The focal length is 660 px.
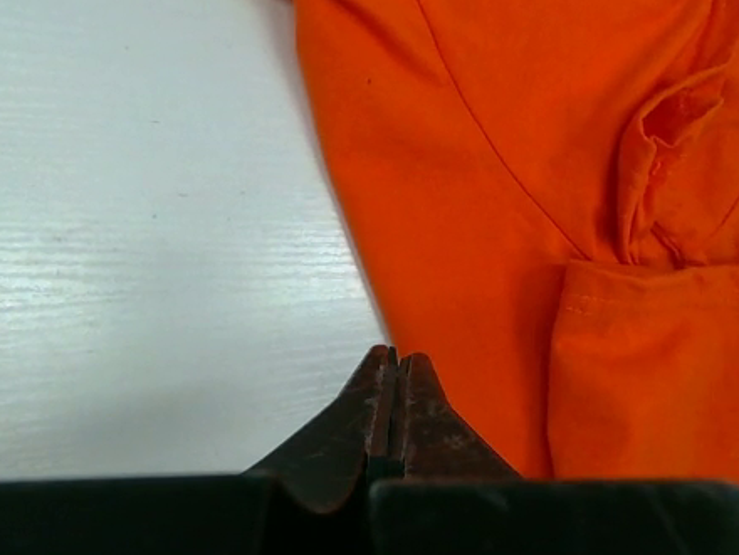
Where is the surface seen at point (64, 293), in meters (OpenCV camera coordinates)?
(-0.092, 0.005, 0.207)

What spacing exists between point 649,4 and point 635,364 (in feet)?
0.522

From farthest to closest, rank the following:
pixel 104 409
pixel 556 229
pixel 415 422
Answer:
1. pixel 556 229
2. pixel 104 409
3. pixel 415 422

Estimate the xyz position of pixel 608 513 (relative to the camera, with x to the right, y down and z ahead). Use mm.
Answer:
(12, 12, 32)

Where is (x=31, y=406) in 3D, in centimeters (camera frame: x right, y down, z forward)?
(-9.9, 3.8, 20.2)

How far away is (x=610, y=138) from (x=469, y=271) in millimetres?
88

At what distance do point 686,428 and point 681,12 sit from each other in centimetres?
18.3

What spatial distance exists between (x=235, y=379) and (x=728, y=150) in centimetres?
23.8

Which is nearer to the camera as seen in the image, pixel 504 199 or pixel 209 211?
pixel 209 211

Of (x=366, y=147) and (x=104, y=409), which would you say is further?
(x=366, y=147)

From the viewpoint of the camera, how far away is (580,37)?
268 millimetres

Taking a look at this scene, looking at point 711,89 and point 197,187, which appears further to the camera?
point 711,89

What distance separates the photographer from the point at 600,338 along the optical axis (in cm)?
24.5

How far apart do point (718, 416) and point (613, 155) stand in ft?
0.385

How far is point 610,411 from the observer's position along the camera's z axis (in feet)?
0.773

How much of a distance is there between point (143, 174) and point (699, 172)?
0.761 feet

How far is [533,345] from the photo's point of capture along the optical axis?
25.1 centimetres

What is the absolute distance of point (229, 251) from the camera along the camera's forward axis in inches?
8.82

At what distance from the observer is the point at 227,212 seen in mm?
225

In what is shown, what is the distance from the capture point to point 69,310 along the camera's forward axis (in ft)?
0.679

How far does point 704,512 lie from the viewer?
0.032 m

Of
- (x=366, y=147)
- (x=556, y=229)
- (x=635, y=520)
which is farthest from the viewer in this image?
(x=556, y=229)

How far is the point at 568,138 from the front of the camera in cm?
26.4
